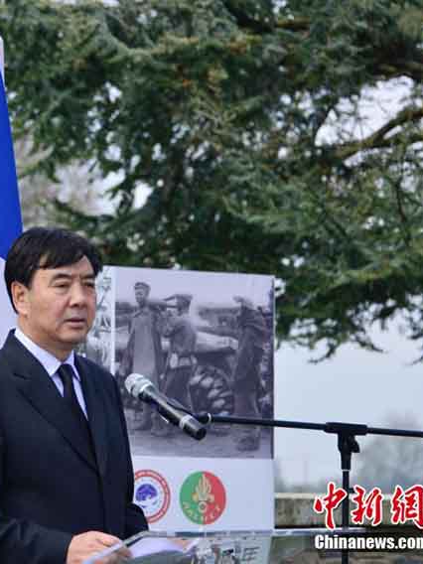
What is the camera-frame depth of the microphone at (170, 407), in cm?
378.7
